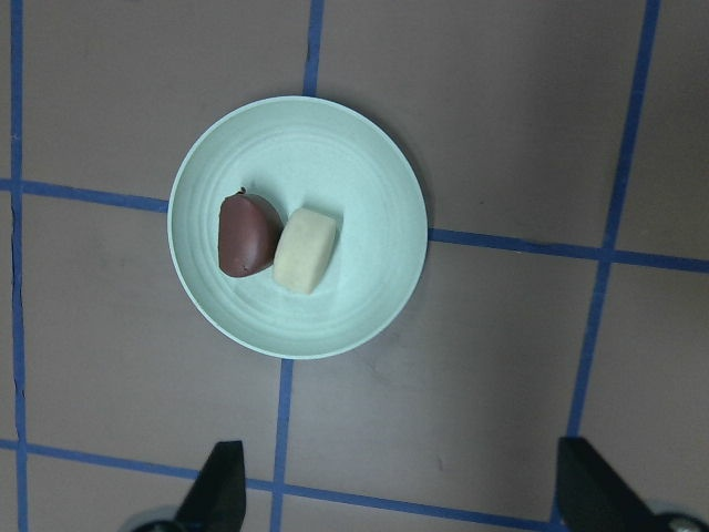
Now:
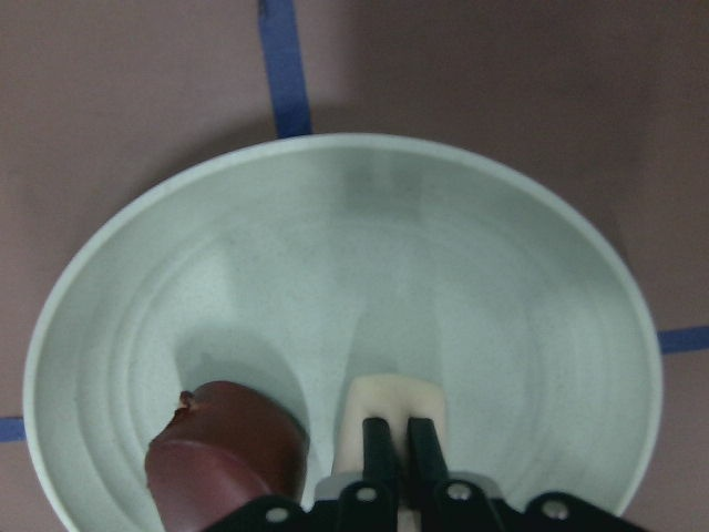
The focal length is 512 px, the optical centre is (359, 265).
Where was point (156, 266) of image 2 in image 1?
[242, 139]
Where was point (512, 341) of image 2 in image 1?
[377, 213]
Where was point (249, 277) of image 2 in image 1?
[276, 156]
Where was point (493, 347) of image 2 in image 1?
[369, 215]
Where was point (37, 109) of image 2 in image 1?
[219, 72]
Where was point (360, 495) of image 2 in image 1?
on the gripper
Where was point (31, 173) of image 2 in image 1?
[208, 95]
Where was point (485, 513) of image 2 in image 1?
on the gripper
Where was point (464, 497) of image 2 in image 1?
on the gripper
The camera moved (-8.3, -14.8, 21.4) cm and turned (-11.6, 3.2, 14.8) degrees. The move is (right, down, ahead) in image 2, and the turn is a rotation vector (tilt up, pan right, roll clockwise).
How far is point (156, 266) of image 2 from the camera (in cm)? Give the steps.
In image 1: (242, 139)
Lens distortion: small
Corrected for the turn = (242, 139) rotated by (11.6, -3.2, -14.8) degrees = (158, 62)
Disparity in y = 62 - 266 = -204 px
Pixels from centre = 62 - 265 = -203 px
Depth = (focal length * move down - pixels from centre * move ahead) / disparity = (512 * (-14.8) - (-203) * 21.4) / (-204) = (-7577.6 - (-4344.2)) / (-204) = -3233.4 / (-204) = 15.8 cm
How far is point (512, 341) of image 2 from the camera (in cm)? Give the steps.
In image 1: (377, 213)
Lens distortion: small
Corrected for the turn = (377, 213) rotated by (11.6, -3.2, -14.8) degrees = (321, 106)
Disparity in y = 106 - 341 = -235 px
Pixels from centre = 106 - 265 = -159 px
Depth = (focal length * move down - pixels from centre * move ahead) / disparity = (512 * (-14.8) - (-159) * 21.4) / (-235) = (-7577.6 - (-3402.6)) / (-235) = -4175 / (-235) = 17.8 cm
